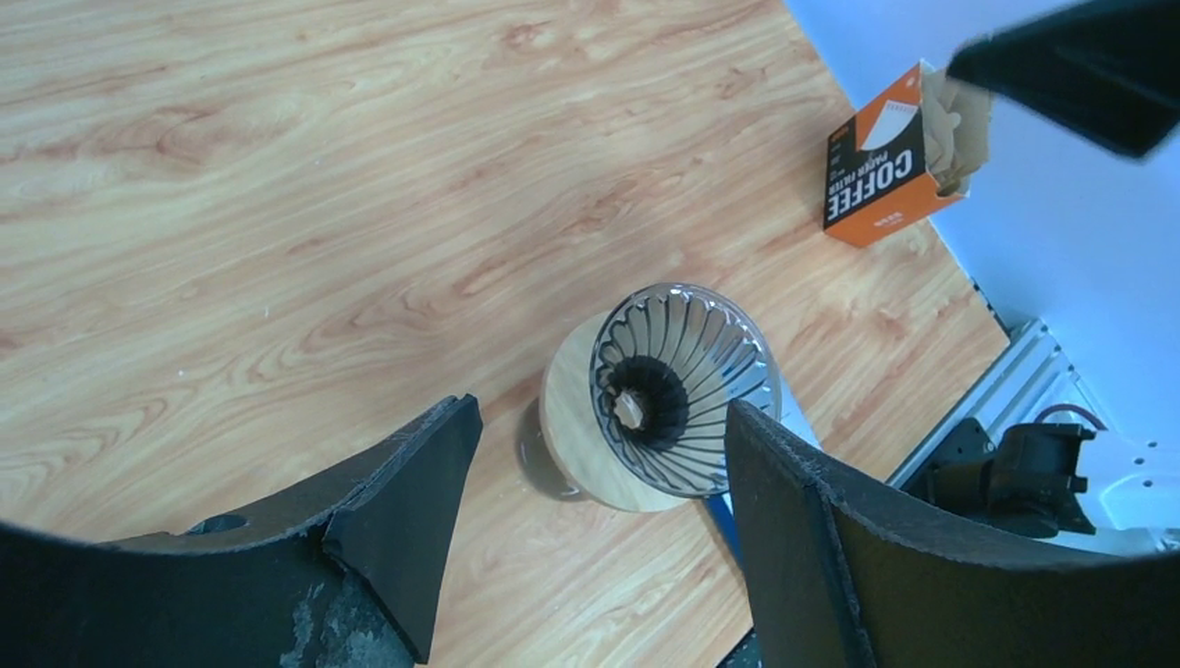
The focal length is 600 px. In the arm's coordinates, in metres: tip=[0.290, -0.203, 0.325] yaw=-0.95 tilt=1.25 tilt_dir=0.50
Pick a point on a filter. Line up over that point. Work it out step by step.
Filter: at (682, 358)
Where the gripper would land: (442, 501)
Gap right in the image ≈ 0.109 m
Gap up in the image ≈ 0.072 m
Image right, in the arm's axes = (cos(yaw), sin(yaw)) = (cos(-0.95), sin(-0.95)) = (0.582, -0.813)
Image up, in the arm's axes = (-sin(yaw), cos(yaw)) = (0.813, 0.582)
Move = gap right × image right + gap up × image up = 0.109 × (0.582, -0.813) + 0.072 × (0.813, 0.582) = (0.122, -0.047) m
New position = tip + move = (0.290, -0.203) + (0.122, -0.047) = (0.412, -0.250) m
Distance to move = √(0.122² + (-0.047)²) = 0.131 m
Lined up to begin with (within 0.02 m)? 0.131 ≥ 0.02, so no
